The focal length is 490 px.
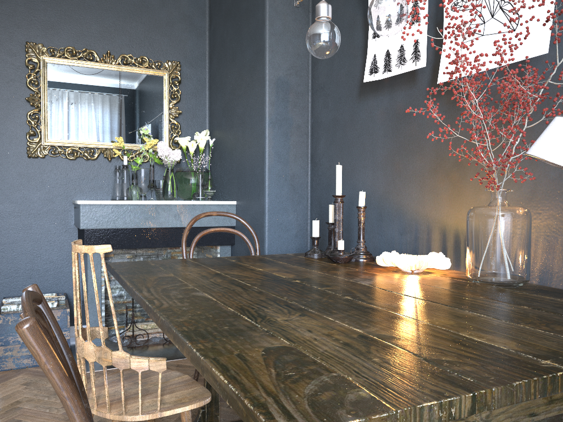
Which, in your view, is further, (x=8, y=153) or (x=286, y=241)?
(x=8, y=153)

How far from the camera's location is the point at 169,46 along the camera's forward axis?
368cm

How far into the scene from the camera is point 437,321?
102 centimetres

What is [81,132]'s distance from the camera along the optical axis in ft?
11.2

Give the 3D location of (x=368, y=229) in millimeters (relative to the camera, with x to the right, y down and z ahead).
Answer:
(441, 54, 2466)

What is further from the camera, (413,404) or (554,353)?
(554,353)

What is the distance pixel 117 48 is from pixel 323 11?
247cm

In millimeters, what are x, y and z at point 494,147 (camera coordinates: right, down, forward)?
(774, -259, 1772)

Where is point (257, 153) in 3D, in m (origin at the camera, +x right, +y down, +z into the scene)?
(-0.15, -0.40, 2.98)

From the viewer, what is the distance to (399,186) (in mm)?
2244

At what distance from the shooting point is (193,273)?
1.67 meters

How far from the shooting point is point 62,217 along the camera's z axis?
3404 mm

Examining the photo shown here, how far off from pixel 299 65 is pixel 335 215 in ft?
4.06

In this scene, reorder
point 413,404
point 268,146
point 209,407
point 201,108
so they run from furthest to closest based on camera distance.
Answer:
point 201,108 > point 268,146 > point 209,407 > point 413,404

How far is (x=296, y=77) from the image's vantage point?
2936 millimetres

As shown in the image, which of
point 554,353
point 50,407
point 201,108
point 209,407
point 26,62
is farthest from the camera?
point 201,108

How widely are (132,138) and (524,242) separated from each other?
2.89 m

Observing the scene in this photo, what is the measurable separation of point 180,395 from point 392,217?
1.28 metres

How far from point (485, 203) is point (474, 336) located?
1027 millimetres

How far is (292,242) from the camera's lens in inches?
117

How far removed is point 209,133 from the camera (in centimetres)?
382

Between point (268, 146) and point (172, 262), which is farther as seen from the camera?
point (268, 146)

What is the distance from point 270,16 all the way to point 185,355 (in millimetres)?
2443
